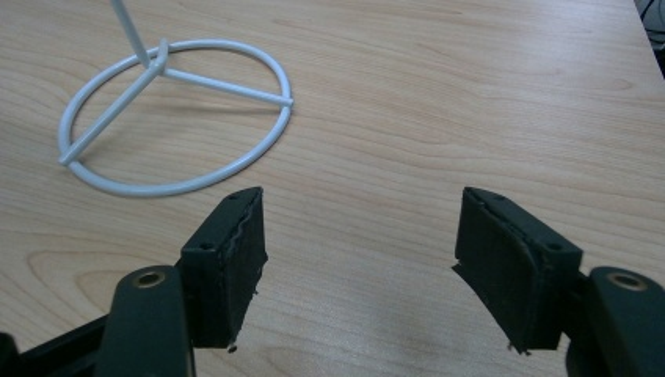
Query: What's the depth of the point at 41,223 in this frame?
a: 160 millimeters
b: 73 millimeters
Result: a
Query: What's the depth of the point at 167,173 in this frame?
a: 177 millimeters
b: 81 millimeters
c: 847 millimeters
d: 388 millimeters
Result: a
Query: What's the depth of the point at 116,74 in this frame?
a: 158 millimeters
b: 229 millimeters
Result: b
Query: What's the depth of the point at 628,58 in this frame?
a: 409 millimeters
b: 233 millimeters
Result: b
